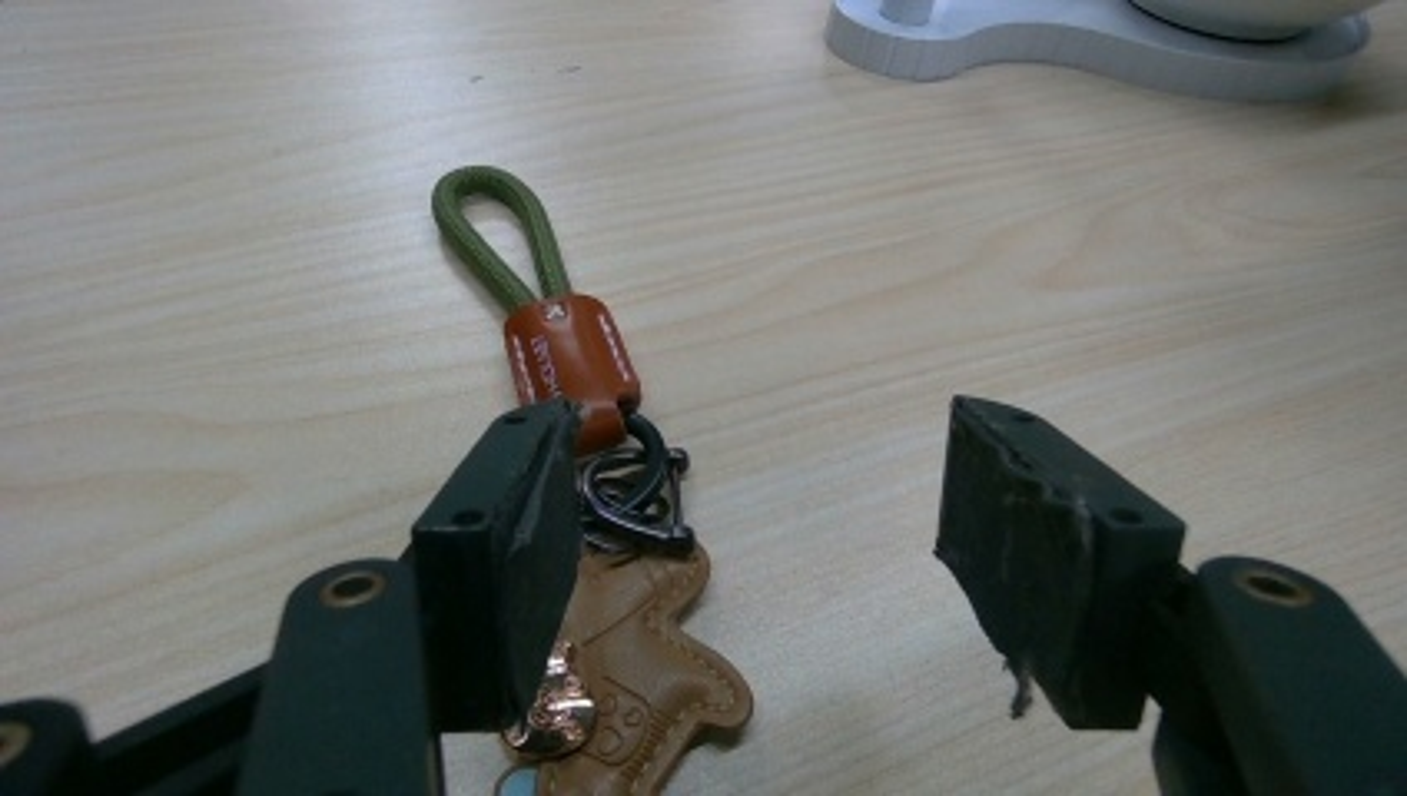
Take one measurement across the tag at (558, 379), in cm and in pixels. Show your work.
Physical size ≈ 2.5 cm
Edge pixels: (518, 396), (625, 353)
Size in pixels = √((625 − 518)² + (396 − 353)²) = 115 px
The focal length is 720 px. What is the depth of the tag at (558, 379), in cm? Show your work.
Depth = focal length × physical size ÷ size in pixels = 720 × 2.5 ÷ 115 = 15.7 cm
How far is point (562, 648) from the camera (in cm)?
11.9
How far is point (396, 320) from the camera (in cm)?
17.2
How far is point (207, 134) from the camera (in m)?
0.214
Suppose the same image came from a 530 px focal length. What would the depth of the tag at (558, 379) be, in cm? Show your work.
Depth = focal length × physical size ÷ size in pixels = 530 × 2.5 ÷ 115 = 11.5 cm
